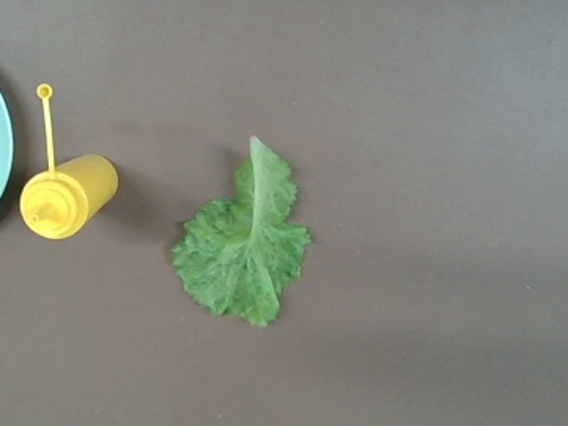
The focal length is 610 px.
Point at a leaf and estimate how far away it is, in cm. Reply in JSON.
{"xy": [241, 253], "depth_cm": 54.7}
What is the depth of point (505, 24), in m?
0.519
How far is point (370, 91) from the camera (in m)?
0.534
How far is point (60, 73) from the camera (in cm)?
54.1
